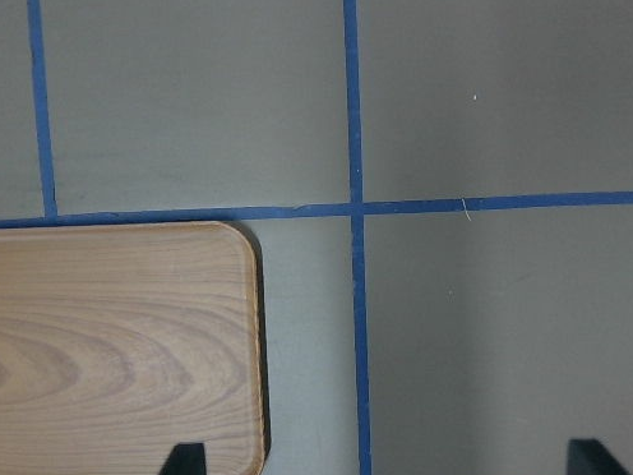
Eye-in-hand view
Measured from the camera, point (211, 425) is 48.4 cm away.
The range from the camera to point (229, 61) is 46.3 cm.
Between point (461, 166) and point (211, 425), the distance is 29.1 cm.
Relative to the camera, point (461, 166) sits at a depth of 46.5 cm.
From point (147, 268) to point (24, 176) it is 12.0 cm.
